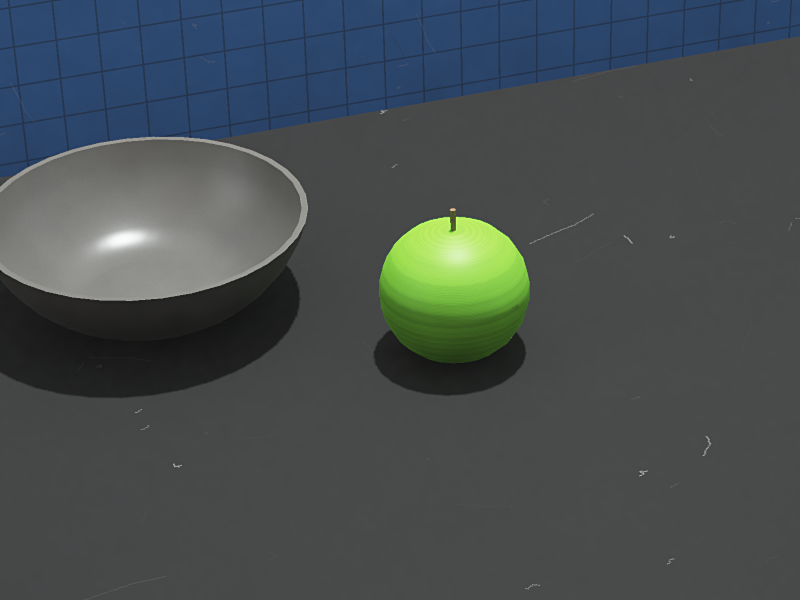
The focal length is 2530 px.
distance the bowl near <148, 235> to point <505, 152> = 0.2 metres
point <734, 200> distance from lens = 1.2 metres
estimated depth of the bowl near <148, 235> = 1.2 metres
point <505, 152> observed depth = 1.3 metres
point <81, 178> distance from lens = 1.2 metres
